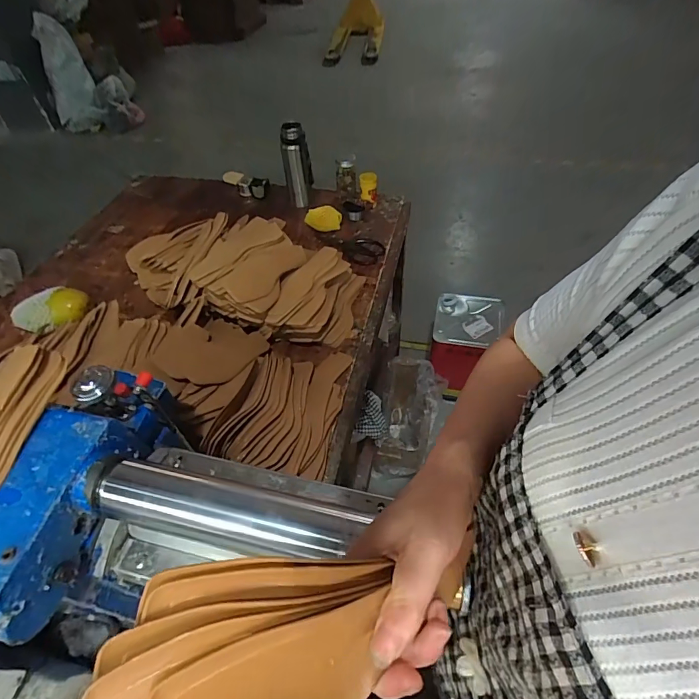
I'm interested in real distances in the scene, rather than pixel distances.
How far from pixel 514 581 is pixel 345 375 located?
58.6 cm

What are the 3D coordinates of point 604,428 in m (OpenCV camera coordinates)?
(0.133, 0.041, 0.218)

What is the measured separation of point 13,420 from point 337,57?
2596 mm

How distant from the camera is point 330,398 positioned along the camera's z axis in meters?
0.777

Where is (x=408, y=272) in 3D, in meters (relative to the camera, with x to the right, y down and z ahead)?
(0.272, -0.355, 1.921)

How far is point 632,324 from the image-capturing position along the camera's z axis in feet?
0.750

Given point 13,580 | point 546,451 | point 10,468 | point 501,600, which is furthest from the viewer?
point 10,468

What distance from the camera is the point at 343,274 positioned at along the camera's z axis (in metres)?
0.909

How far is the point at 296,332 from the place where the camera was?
0.824m

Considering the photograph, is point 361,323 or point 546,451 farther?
point 361,323

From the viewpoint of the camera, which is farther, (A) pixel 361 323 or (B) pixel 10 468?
(A) pixel 361 323

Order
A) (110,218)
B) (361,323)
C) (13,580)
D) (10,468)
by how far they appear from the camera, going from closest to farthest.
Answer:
(13,580), (10,468), (361,323), (110,218)

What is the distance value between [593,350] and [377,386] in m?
1.214

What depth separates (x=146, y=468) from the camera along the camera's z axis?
38.4 centimetres

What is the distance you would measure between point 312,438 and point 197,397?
19.9 cm

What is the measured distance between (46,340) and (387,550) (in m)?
0.852

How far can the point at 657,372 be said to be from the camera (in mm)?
202

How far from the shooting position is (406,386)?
63.22 inches

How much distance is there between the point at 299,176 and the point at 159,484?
3.133 feet

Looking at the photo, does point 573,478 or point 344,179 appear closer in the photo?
point 573,478

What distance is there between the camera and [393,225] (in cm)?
109.8

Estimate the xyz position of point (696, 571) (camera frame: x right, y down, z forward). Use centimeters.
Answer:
(13.8, 8.8, 16.7)

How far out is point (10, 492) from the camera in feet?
1.183
